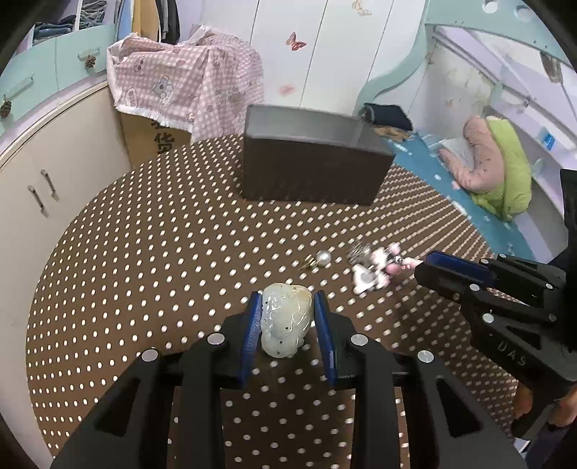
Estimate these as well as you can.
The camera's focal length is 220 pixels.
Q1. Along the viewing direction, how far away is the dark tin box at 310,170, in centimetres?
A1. 19.3 centimeters

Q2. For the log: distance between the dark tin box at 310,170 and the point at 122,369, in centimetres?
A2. 21.8 centimeters

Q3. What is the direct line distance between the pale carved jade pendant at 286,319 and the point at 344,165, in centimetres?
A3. 14.5 centimeters

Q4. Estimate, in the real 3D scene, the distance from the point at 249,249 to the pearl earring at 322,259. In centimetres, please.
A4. 5.8 centimeters

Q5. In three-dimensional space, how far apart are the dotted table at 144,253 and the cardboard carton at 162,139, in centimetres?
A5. 85.9 centimeters

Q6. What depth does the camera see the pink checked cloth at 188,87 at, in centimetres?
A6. 56.3 centimeters

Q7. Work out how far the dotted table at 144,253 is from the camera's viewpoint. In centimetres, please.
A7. 15.6 centimeters

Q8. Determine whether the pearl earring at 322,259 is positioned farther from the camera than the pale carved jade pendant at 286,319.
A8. yes

